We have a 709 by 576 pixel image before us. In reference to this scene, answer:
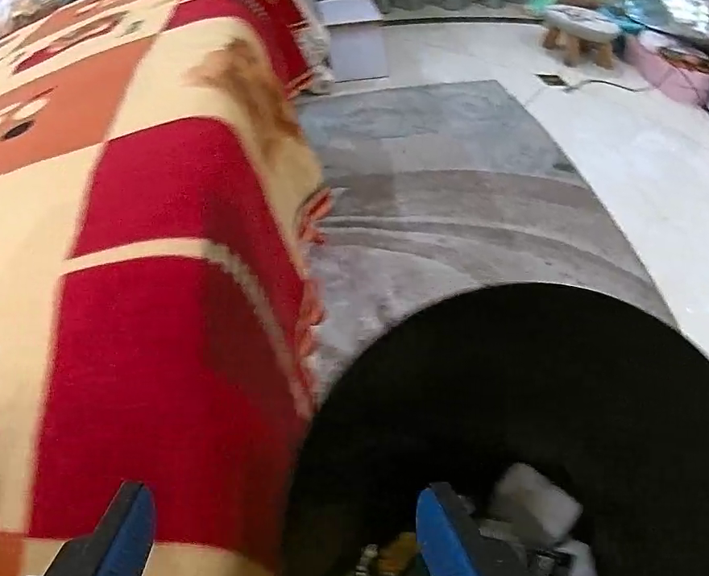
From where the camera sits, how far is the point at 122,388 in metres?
0.17

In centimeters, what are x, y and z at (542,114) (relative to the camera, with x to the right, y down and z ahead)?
(50.6, -46.9, 120.5)

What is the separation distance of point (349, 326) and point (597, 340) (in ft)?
1.93

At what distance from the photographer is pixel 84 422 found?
16.3 cm

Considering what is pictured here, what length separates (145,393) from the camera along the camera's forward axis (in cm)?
17.1

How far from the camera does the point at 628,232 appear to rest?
35.42 inches

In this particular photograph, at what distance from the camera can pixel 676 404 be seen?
188 millimetres

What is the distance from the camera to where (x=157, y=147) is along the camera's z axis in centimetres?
28.9

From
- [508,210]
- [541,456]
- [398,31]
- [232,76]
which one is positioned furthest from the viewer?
[398,31]

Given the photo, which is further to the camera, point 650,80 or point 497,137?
point 650,80

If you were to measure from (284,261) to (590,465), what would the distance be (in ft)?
0.83

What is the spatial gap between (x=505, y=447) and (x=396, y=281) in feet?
1.85

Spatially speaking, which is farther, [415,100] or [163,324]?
[415,100]

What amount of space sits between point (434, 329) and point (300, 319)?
187 mm

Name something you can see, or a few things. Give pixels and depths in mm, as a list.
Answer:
- grey rug (436, 181): 1017 mm
- black trash bin (557, 375): 230 mm
- blanket (146, 246): 225 mm

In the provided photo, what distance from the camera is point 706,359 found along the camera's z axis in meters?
0.17

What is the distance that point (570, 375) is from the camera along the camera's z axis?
0.743ft

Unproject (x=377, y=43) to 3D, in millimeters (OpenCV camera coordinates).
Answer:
(88, -710, 1318)
